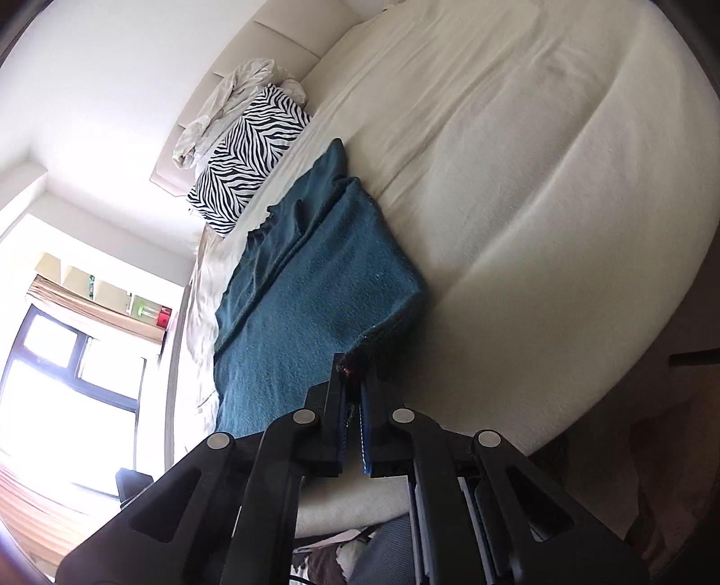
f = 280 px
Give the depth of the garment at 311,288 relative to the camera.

31.6 cm

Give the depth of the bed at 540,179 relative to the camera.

15.2 cm

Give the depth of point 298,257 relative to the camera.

37.2 cm

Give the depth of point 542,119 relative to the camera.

15.4 cm

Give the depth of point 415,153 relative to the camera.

25.0 cm

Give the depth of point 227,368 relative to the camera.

44.2 cm

